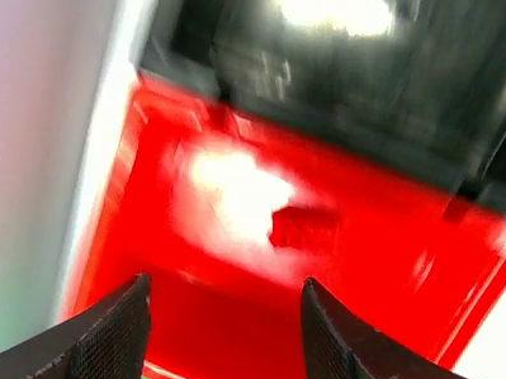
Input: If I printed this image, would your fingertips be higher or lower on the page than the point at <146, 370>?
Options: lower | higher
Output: higher
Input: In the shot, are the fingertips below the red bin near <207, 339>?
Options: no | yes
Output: no
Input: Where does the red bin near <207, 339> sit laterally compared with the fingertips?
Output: left: 12 mm
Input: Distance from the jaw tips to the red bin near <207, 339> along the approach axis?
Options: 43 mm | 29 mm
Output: 29 mm
